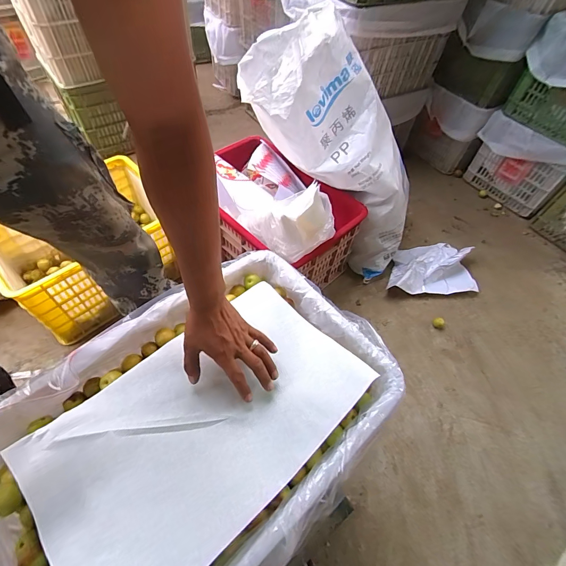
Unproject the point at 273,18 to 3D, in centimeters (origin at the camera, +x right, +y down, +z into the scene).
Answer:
(-3.9, -104.2, 130.6)

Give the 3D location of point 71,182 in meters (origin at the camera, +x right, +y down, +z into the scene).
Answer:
(-0.348, -0.166, 0.545)

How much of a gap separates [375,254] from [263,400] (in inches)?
32.22

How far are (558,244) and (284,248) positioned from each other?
1.29 meters

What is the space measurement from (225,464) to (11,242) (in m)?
1.02

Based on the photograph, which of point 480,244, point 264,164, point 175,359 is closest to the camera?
point 175,359

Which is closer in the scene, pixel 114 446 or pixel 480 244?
pixel 114 446

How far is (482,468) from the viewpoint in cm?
86.1

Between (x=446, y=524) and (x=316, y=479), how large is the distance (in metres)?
0.58

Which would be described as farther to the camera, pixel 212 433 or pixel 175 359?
pixel 175 359

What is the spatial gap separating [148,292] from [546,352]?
1.28 meters

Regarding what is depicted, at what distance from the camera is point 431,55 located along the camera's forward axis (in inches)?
52.22

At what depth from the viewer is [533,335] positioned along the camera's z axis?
114.9 cm

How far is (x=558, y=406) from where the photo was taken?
981 millimetres

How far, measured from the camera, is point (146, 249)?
2.298 ft

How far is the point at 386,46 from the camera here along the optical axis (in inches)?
46.13

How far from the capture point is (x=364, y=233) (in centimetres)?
115.7

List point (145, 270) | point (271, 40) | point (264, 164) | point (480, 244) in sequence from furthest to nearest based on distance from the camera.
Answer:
point (480, 244), point (264, 164), point (271, 40), point (145, 270)

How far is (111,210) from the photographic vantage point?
0.60 metres

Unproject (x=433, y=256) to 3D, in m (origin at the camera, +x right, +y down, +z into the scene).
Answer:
(0.565, -0.099, 1.243)

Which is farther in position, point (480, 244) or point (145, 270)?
point (480, 244)

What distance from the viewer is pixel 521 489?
84.1 cm

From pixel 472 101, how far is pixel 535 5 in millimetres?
338
